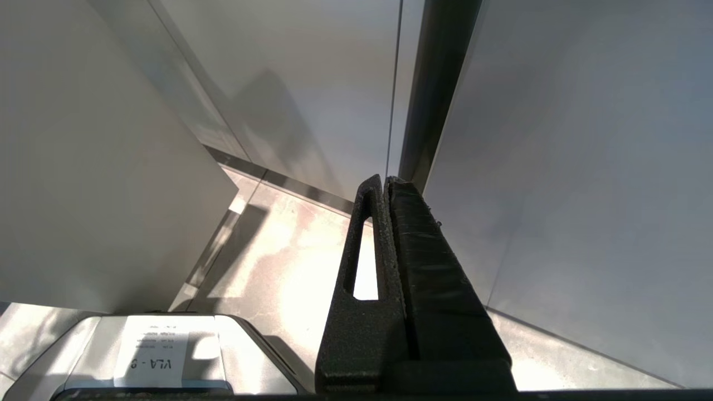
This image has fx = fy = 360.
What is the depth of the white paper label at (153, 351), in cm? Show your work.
Real size: about 10.2 cm
Endpoints: (119, 350), (185, 353)
Size in the image = sqrt((185 - 119)^2 + (353 - 350)^2) = 66 px
Depth = focal length * real size / size in the image = 360 * 10.2 / 66 = 55.6 cm
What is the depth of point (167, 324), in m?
0.55
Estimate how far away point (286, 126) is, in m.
0.57
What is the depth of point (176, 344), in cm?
53.5
